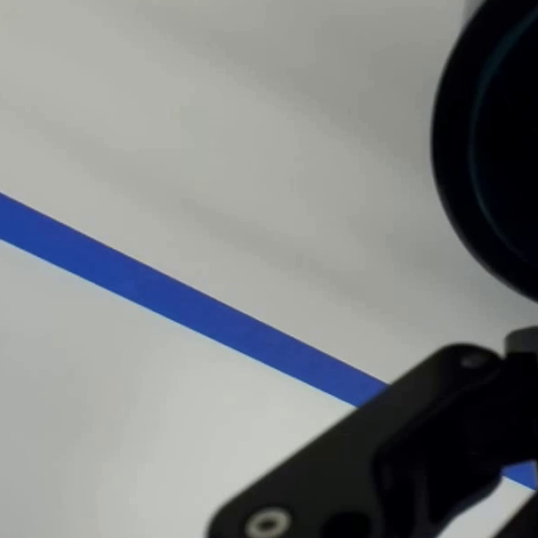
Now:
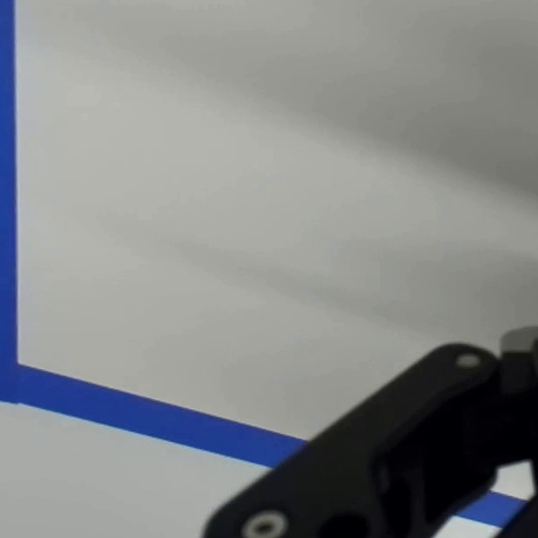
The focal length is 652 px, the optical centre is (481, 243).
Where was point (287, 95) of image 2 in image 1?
out of view
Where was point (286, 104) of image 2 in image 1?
out of view
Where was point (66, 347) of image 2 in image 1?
out of view
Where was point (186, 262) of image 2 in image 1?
out of view
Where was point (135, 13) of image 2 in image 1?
out of view
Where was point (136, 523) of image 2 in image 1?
out of view
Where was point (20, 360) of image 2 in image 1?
out of view
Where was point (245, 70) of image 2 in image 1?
out of view
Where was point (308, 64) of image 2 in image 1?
out of view
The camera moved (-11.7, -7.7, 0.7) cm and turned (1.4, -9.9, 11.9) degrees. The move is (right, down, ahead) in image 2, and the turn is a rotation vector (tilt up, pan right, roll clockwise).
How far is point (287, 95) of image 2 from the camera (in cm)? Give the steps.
Same point in image 1: out of view, so can't triangulate
Depth ≈ 18.6 cm
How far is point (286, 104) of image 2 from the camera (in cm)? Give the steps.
Same point in image 1: out of view, so can't triangulate
Depth ≈ 18.7 cm
